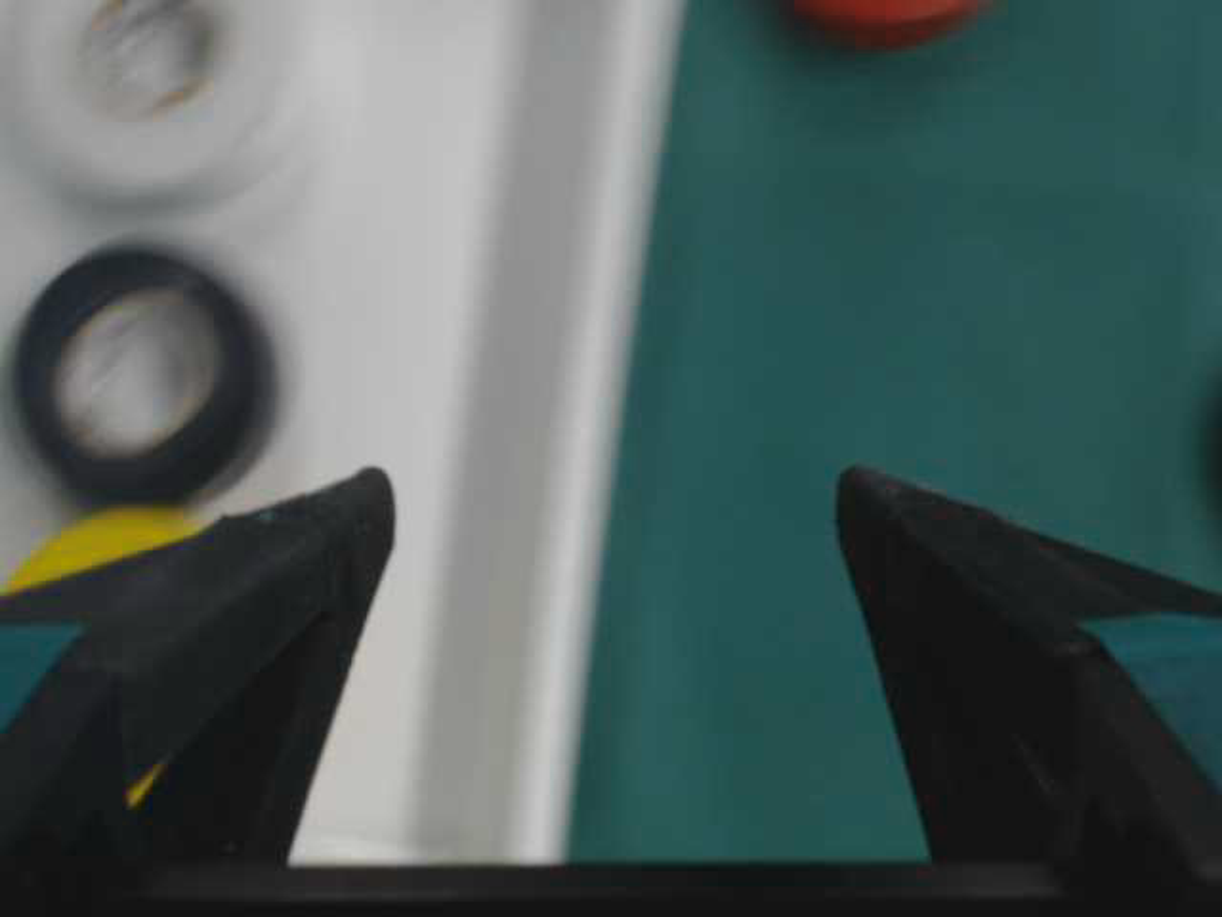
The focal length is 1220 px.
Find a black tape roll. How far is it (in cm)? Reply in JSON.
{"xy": [121, 295], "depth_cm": 31.4}
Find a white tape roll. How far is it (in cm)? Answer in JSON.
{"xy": [142, 100], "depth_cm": 34.0}
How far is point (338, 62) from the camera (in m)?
0.339
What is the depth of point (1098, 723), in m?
0.093
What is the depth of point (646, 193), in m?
0.333
